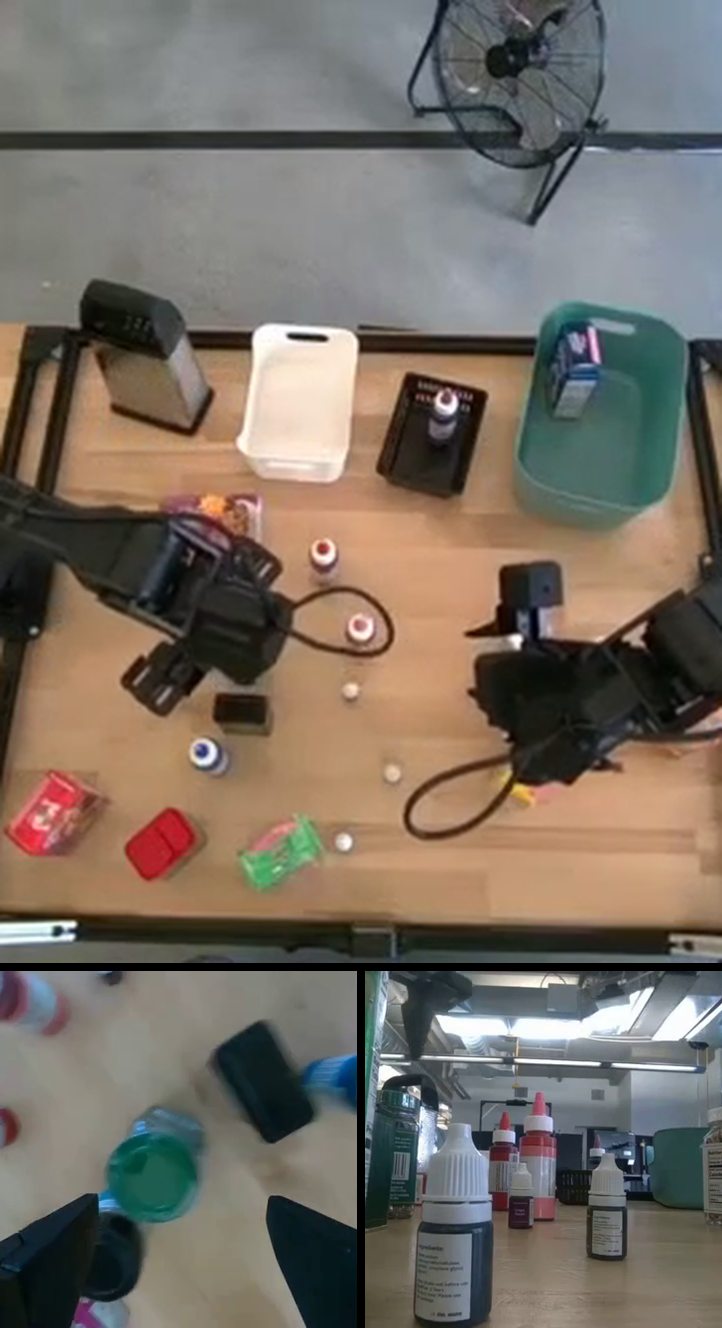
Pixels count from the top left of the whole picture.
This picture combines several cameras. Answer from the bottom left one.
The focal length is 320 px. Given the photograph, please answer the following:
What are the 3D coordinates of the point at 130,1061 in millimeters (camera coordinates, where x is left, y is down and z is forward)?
(37, -67, 242)

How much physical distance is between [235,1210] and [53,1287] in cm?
21.0

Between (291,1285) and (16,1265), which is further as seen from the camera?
(291,1285)

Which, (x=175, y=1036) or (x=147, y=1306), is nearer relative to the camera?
(x=175, y=1036)

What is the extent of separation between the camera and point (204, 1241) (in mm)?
271

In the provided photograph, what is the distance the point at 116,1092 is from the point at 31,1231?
18.7 centimetres

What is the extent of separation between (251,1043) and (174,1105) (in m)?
0.098

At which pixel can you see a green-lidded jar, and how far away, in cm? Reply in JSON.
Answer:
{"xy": [154, 1173], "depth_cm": 14.8}

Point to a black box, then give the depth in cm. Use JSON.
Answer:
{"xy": [263, 1081], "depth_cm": 16.3}

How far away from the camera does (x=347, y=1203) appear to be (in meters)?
0.260

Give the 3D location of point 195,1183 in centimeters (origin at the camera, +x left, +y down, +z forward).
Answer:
(-0.8, 1.6, 15.1)

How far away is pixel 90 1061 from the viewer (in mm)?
243

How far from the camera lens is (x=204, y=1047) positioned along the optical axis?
23.9 centimetres

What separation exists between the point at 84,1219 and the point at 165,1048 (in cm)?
18.0

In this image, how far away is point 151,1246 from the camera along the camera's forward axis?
0.899ft

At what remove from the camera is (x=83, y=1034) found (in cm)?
23.9

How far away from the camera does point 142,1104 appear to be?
249 millimetres

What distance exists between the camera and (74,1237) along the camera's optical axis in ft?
0.263

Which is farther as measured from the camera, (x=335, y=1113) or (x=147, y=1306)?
(x=147, y=1306)
